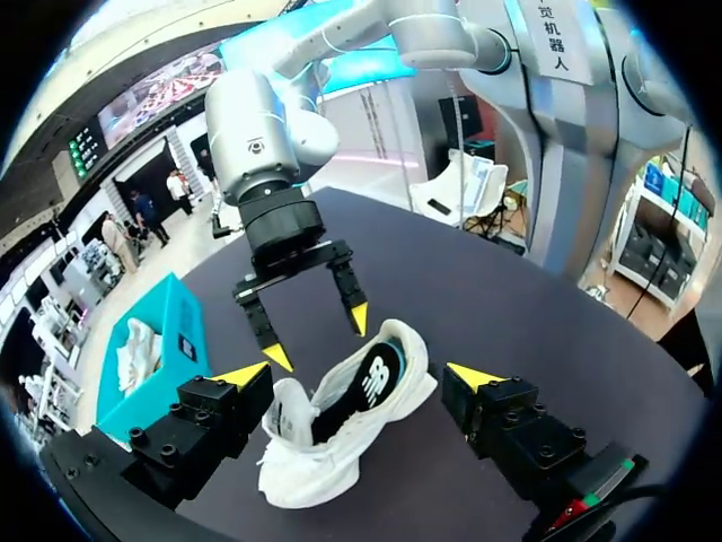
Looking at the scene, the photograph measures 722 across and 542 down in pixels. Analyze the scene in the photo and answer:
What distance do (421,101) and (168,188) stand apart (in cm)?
585.4

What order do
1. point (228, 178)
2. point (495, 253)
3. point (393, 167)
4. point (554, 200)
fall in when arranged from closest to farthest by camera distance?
point (228, 178), point (495, 253), point (554, 200), point (393, 167)

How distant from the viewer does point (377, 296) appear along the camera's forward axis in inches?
17.79

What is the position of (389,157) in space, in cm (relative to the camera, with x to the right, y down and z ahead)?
(48.7, -187.6, 341.5)

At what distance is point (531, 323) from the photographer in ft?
1.026

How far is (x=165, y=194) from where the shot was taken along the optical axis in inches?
172.58

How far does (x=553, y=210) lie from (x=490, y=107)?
6.499 feet

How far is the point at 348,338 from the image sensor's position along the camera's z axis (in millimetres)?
398

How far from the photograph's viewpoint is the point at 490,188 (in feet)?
3.912

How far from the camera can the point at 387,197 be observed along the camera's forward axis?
8.399 feet

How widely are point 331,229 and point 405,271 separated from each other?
30.0cm

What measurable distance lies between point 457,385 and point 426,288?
356 millimetres

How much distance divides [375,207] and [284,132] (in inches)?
20.58

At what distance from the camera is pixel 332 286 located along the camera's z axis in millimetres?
507

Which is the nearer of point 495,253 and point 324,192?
point 495,253

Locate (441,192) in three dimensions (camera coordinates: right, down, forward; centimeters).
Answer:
(53.6, -54.4, 141.6)

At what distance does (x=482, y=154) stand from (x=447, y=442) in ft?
6.946

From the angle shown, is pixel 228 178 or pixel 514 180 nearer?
pixel 228 178

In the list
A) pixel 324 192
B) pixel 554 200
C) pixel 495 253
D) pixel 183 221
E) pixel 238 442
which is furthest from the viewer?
pixel 183 221

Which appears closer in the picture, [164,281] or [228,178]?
[228,178]

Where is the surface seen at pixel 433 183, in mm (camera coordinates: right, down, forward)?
(495, -615, 1441)

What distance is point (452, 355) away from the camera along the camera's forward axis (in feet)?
1.064

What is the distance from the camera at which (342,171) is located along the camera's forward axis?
12.449 ft
